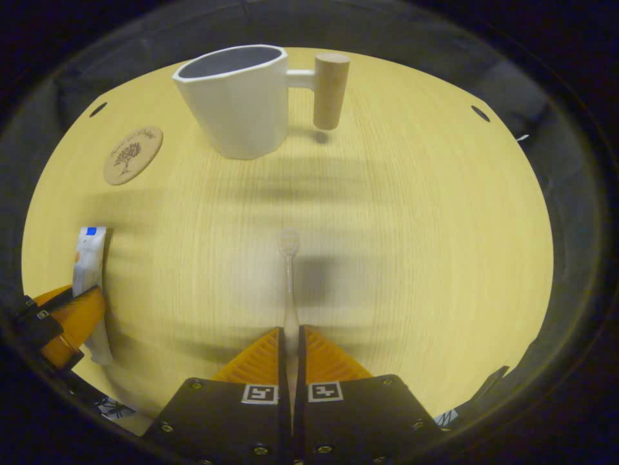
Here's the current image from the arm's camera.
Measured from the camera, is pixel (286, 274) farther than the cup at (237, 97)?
yes

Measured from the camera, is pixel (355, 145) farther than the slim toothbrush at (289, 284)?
yes

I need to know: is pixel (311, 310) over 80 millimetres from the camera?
yes

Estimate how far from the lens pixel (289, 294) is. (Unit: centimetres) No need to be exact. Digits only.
15

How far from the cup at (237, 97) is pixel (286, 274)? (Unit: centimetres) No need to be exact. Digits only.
15

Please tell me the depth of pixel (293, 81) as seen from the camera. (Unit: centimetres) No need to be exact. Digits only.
11

